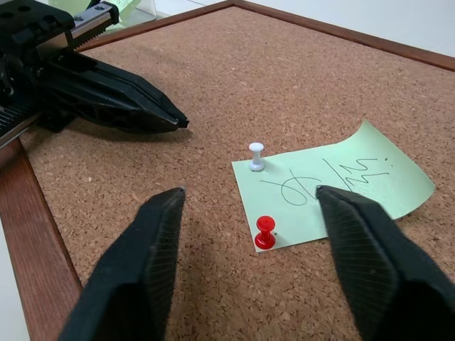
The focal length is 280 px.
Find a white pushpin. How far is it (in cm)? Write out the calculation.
Pixel: (257, 165)
Edges: (257, 142), (257, 170)
Size in pixels = 170 - 142 = 28 px
Actual size ≈ 1.4 cm
Depth = focal length · actual size / size in pixels = 280 · 1.4 / 28 = 14.0 cm
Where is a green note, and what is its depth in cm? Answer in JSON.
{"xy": [365, 165], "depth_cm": 13.4}
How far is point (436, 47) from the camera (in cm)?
24.7
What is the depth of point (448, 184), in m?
0.123
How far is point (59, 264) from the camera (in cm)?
10.8
